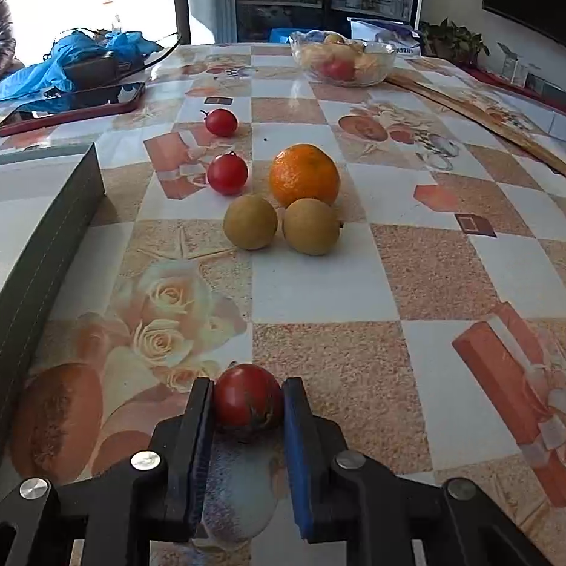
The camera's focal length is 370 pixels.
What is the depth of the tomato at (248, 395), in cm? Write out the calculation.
Physical size ≈ 2.3 cm
Opposite edges: (248, 363), (248, 437)
Apparent size = 437 − 363 = 74 px
Depth = focal length × physical size / apparent size = 370 × 2.3 / 74 = 11.5 cm
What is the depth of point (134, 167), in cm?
23.1
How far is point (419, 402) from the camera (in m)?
0.124
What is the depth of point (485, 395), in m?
0.124
